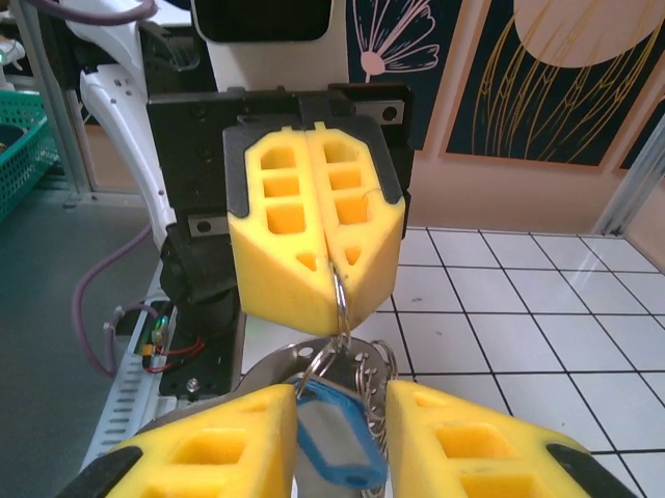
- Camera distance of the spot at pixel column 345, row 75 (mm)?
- Around 164mm
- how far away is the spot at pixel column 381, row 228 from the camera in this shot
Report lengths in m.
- Around 0.112m
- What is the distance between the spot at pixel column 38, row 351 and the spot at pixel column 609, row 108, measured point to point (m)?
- Around 0.913m
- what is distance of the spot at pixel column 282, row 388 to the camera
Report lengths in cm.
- Around 8.5cm
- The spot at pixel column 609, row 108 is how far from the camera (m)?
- Around 0.702m
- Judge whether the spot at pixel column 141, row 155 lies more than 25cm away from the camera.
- Yes
